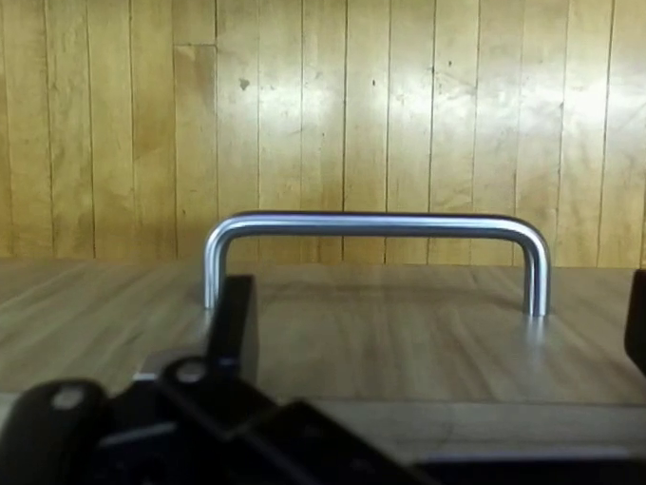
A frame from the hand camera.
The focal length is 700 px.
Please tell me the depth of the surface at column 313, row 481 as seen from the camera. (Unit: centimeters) Around 8.5 cm.
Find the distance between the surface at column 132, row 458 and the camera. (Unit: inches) Roughly 4.5 in from the viewpoint.
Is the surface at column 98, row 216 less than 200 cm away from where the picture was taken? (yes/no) yes
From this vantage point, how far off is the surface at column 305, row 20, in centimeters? 87.7 cm.
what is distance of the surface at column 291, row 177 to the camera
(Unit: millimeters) Roughly 916 mm.
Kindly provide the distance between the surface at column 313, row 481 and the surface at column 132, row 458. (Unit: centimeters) Looks like 4.2 cm.
